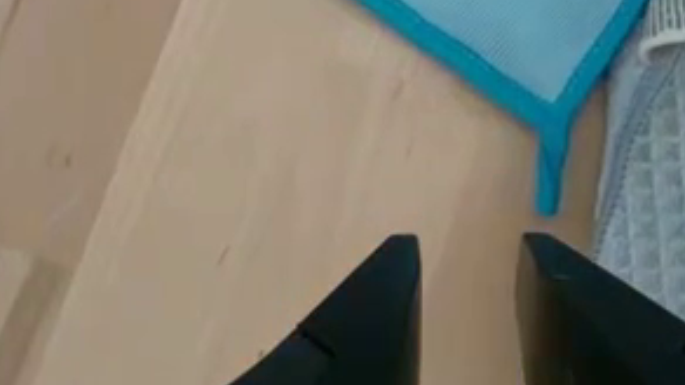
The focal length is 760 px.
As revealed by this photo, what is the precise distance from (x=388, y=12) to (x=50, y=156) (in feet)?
0.334

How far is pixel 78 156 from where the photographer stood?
21.5 cm

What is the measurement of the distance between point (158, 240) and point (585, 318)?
15.2 cm

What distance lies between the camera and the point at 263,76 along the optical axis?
8.16 inches

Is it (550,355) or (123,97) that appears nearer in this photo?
(550,355)

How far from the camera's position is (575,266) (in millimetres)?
90

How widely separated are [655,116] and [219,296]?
0.123 m

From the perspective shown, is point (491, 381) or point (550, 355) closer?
point (550, 355)

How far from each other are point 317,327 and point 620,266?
0.129 meters

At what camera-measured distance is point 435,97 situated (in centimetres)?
20.0

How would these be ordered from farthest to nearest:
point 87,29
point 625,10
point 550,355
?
point 87,29 > point 625,10 > point 550,355

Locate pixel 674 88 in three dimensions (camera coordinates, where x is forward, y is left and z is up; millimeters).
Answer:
(186, -84, 26)

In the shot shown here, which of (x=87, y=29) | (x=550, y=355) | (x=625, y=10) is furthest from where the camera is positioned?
(x=87, y=29)

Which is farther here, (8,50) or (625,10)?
(8,50)

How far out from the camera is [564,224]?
0.629ft

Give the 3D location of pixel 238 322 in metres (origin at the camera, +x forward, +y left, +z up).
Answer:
(0.206, 0.027, -0.034)

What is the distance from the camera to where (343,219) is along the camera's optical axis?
202 mm

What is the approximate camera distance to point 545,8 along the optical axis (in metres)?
0.192

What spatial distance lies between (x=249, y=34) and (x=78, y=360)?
0.328 ft

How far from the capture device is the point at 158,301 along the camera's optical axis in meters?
0.210

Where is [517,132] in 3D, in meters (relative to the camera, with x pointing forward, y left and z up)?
(0.196, -0.046, 0.016)

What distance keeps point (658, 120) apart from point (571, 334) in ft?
0.412

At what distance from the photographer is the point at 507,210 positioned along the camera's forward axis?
195mm
